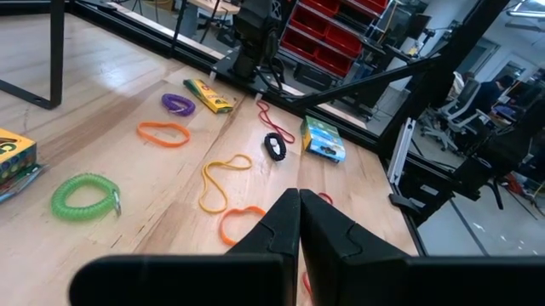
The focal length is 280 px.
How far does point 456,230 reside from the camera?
2389 millimetres

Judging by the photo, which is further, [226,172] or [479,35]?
[479,35]

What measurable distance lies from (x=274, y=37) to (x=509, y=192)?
502.3 cm

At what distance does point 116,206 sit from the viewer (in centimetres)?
24.6

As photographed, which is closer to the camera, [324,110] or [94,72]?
[94,72]

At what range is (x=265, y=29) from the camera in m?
0.527

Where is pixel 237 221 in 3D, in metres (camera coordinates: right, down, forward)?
(-0.041, 0.071, 0.299)

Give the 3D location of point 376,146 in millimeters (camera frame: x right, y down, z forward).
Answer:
(236, -21, 635)

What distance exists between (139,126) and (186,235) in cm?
17.4

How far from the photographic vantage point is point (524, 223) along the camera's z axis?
323.6 centimetres

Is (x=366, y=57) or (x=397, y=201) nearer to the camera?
(x=397, y=201)

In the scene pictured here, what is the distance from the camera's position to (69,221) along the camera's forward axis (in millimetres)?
222

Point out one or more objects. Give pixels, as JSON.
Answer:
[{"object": "orange band", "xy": [243, 225]}]

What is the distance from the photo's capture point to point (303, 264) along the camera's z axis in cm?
28.8

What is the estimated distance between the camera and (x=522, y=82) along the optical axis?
11.809 ft

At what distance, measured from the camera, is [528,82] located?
11.912ft

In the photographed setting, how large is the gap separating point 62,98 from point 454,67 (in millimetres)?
648

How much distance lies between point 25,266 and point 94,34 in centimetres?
48.4
